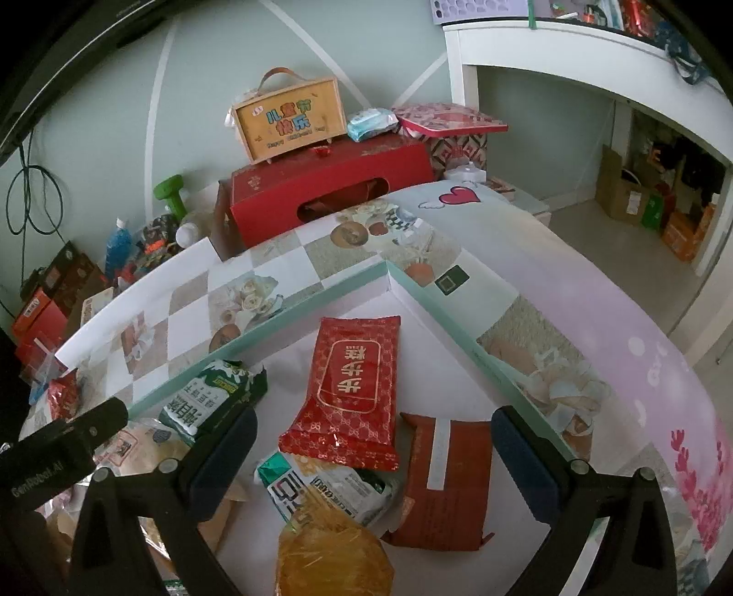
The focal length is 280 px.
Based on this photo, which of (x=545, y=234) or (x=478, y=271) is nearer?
(x=478, y=271)

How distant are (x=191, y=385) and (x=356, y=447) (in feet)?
0.421

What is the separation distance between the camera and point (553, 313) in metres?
0.193

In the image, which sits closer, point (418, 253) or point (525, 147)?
point (418, 253)

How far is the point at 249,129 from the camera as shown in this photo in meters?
0.391

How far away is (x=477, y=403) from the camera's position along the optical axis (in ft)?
0.533

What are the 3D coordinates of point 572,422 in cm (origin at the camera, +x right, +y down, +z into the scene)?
(11.9, 5.9, 12.8)

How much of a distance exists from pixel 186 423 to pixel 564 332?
0.274 meters

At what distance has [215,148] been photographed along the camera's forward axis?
45.4 cm

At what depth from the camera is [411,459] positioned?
0.129 m

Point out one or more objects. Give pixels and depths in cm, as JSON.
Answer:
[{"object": "red packet", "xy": [351, 390], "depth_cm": 15.7}, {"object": "yellow cake", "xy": [335, 555], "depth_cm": 7.8}]

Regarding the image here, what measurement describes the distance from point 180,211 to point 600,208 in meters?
1.782

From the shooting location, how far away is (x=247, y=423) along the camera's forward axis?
0.094m

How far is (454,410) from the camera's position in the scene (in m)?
0.163

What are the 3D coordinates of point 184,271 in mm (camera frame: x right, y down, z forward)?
(-256, -71, 323)

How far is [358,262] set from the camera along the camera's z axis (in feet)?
0.888

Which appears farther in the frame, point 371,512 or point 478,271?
point 478,271

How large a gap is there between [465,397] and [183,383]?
0.217 meters
